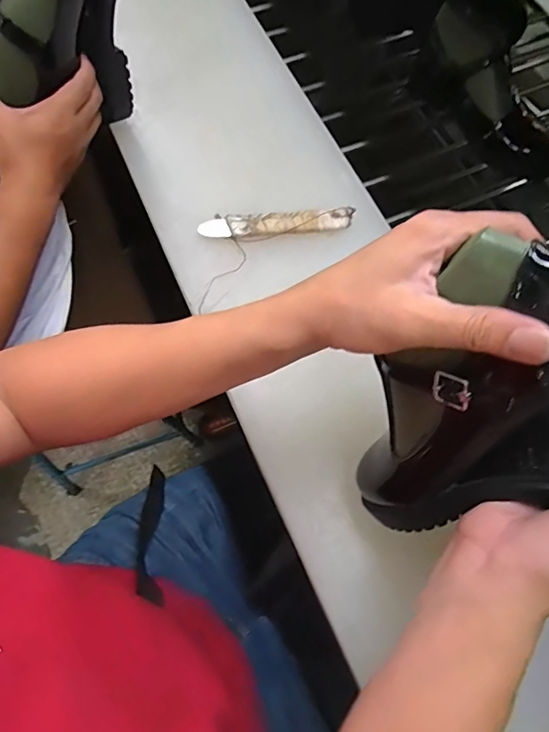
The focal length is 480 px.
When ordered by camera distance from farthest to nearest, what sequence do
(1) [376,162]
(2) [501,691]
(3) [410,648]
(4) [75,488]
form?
1. (4) [75,488]
2. (1) [376,162]
3. (3) [410,648]
4. (2) [501,691]

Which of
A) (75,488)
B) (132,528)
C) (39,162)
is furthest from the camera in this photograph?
(75,488)

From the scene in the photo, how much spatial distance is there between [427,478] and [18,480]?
112.0 centimetres

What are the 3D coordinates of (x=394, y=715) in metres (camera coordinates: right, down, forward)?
(0.069, 0.201, 0.277)

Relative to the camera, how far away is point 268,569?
69.4 centimetres

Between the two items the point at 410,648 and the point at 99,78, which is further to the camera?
the point at 99,78

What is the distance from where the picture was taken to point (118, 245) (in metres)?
0.85

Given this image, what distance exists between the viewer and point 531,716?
399 mm

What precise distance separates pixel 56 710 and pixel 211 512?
0.36m

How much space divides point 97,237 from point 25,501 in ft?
2.29

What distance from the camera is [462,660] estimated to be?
0.26 metres

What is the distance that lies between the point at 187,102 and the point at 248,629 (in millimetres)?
628

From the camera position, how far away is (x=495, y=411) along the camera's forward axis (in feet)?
0.90

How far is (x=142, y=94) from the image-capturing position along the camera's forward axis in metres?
0.58

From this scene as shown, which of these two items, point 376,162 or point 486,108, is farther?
point 376,162

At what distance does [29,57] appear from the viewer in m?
0.45

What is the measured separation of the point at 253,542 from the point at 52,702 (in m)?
0.44

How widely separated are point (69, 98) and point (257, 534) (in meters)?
0.58

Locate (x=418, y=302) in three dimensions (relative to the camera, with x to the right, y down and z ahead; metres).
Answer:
(0.076, -0.033, 0.254)

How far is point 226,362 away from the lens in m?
0.31

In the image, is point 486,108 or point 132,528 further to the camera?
point 486,108

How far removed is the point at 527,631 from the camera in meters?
0.26

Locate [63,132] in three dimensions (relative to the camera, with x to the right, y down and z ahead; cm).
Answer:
(-21.2, -23.6, 48.6)
